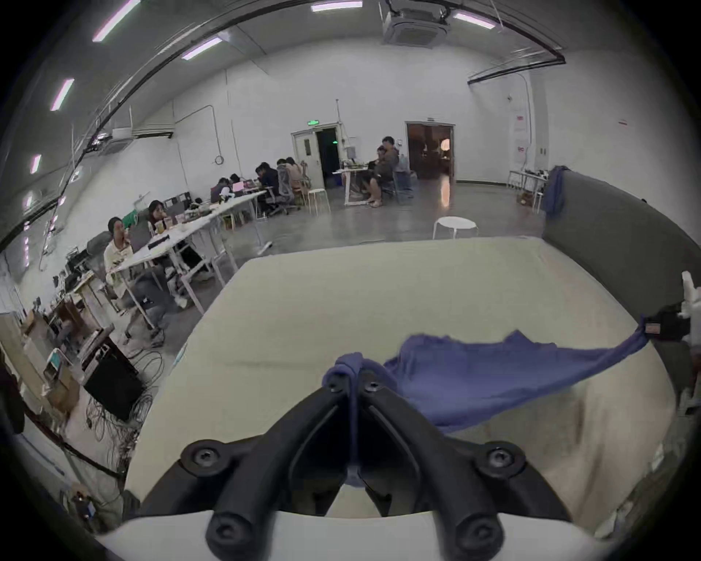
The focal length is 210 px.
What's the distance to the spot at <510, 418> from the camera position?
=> Approximately 31.5cm.
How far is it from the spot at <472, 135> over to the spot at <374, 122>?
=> Around 337.9cm, point to point.
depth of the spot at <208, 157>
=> I'd say 535.1cm.
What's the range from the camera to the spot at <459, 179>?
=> It's 604.5cm away.
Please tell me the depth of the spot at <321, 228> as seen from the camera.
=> Depth: 309.8cm.
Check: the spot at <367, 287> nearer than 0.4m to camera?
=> no
